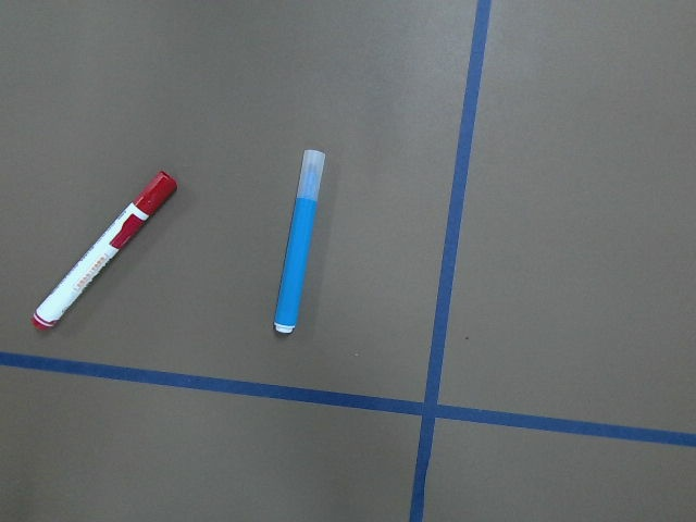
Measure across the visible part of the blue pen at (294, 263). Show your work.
Actual span ≈ 13.3 cm
Endpoints: (283, 333), (314, 150)
Span in pixels = √((314 − 283)² + (333 − 150)²) = 186 px
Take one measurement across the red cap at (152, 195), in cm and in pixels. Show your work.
Actual span ≈ 3.1 cm
Endpoints: (141, 209), (170, 177)
Span in pixels = √((170 − 141)² + (209 − 177)²) = 43 px
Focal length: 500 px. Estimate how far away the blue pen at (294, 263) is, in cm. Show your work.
Depth = focal length × actual span ÷ span in pixels = 500 × 13.3 ÷ 186 = 35.8 cm
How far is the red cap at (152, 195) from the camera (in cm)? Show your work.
Depth = focal length × actual span ÷ span in pixels = 500 × 3.1 ÷ 43 = 36.0 cm
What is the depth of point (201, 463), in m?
0.37
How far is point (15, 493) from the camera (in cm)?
37.3
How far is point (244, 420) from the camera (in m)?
0.37
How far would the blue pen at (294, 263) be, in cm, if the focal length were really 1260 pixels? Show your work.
Depth = focal length × actual span ÷ span in pixels = 1260 × 13.3 ÷ 186 = 90.1 cm
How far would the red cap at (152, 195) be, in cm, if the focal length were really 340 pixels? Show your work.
Depth = focal length × actual span ÷ span in pixels = 340 × 3.1 ÷ 43 = 24.5 cm
